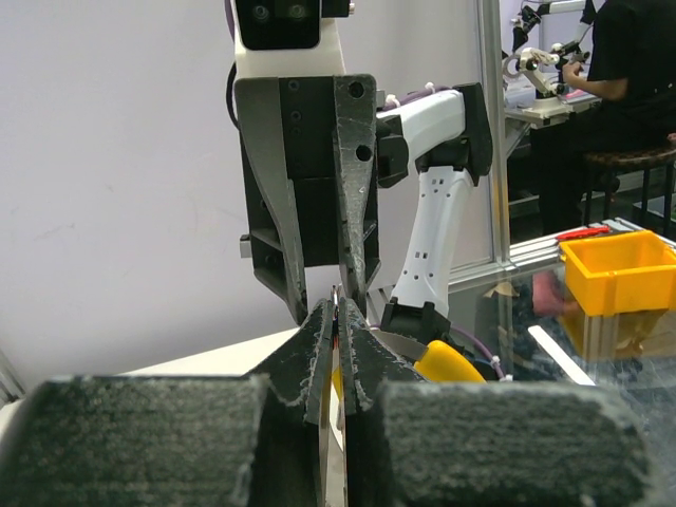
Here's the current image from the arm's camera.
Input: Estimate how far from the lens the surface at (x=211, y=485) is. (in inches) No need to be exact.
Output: 1 inch
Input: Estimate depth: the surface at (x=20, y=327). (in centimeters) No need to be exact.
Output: 78 centimeters
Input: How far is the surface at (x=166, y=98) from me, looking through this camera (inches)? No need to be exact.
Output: 25 inches
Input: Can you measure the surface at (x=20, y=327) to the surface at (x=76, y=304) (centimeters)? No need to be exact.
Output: 12 centimeters
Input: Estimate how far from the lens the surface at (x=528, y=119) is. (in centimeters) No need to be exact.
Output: 180 centimeters
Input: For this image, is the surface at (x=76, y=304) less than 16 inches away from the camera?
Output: no
